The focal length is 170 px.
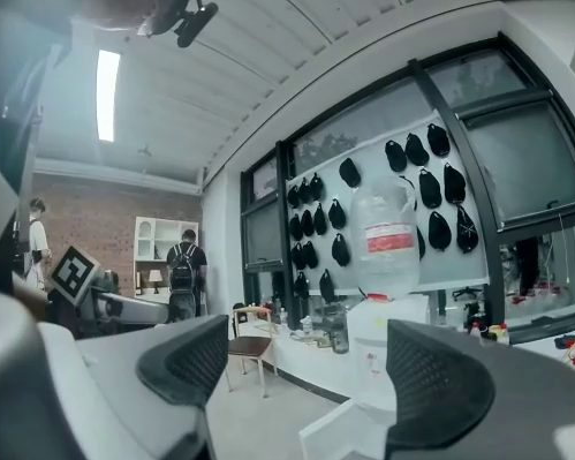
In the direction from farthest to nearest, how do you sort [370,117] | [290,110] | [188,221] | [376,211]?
[188,221] > [290,110] > [370,117] > [376,211]

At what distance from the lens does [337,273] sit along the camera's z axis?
1.462 m

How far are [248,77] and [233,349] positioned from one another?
2545 mm

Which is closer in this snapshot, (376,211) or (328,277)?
(376,211)

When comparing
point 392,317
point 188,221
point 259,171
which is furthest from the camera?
point 188,221

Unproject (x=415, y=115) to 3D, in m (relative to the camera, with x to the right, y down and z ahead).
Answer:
(0.983, -0.919, 1.031)

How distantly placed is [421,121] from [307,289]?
177.1 cm

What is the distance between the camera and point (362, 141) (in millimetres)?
1380

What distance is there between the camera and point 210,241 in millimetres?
2876

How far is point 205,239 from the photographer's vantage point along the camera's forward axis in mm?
3055

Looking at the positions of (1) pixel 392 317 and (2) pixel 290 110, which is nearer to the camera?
(1) pixel 392 317

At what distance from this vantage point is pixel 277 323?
1899mm

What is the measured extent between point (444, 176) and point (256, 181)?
2381 millimetres

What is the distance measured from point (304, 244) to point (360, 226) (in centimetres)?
106.0

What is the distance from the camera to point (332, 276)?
1494mm

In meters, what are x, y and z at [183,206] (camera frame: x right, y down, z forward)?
(-1.978, -0.441, 3.128)

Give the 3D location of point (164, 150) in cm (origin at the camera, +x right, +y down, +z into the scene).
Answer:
(-194.6, -123.7, 236.4)

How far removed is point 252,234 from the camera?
94.98 inches

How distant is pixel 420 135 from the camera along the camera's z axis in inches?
39.02

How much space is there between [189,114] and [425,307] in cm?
275.6

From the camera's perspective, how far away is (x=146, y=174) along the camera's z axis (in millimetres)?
2440

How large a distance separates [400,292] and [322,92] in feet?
5.862
